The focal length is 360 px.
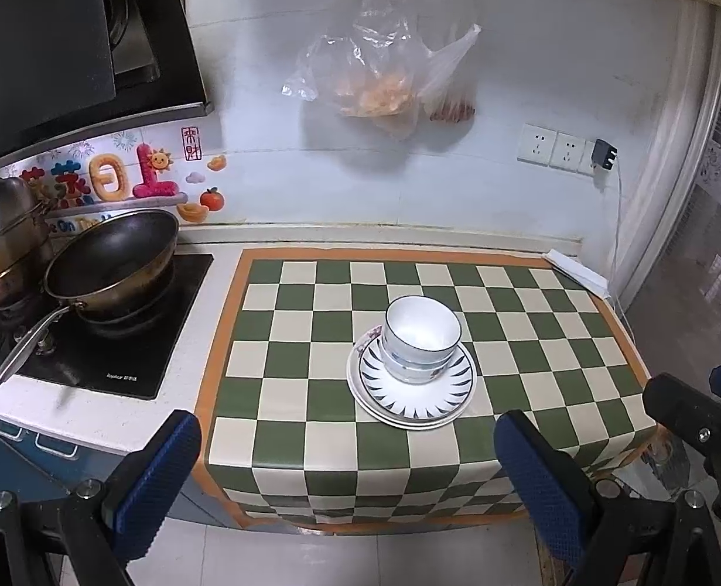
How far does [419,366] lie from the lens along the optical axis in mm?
481

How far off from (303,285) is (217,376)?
26.9 centimetres

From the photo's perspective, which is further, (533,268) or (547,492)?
(533,268)

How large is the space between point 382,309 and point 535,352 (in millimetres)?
315

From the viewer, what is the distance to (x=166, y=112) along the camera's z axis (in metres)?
0.529

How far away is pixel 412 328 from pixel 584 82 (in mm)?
679

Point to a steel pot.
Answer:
(0,237)

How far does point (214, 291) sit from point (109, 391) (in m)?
0.300

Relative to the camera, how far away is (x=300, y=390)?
1.771 feet

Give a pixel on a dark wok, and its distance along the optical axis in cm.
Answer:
[114,261], 65.7 cm

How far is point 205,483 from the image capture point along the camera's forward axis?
0.471m

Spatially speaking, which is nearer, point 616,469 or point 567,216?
point 616,469

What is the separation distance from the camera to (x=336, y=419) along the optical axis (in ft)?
1.661

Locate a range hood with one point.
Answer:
(32, 33)

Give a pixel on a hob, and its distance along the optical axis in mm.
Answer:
[108, 343], 564 mm

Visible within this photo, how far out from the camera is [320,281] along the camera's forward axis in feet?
2.442

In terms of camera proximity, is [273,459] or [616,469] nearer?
[273,459]

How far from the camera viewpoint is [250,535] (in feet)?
3.049

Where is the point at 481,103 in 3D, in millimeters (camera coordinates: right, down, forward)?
(254, -397, 643)

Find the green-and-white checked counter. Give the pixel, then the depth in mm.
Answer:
(319, 319), 662 mm

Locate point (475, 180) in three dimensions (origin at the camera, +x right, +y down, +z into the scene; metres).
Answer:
(0.269, -0.263, 0.773)

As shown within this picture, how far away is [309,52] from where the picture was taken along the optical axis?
18.79 inches
